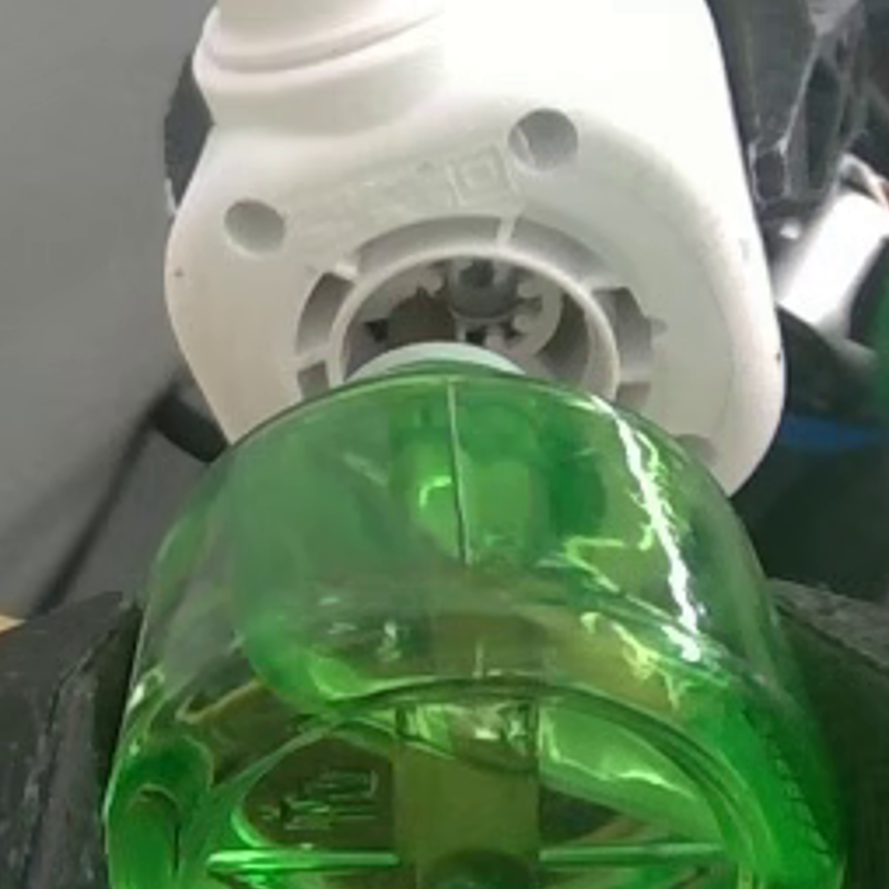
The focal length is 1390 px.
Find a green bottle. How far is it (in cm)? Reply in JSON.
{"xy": [477, 813], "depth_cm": 8.0}
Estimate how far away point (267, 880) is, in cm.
8.4
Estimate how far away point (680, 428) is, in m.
0.124
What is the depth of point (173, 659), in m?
0.082
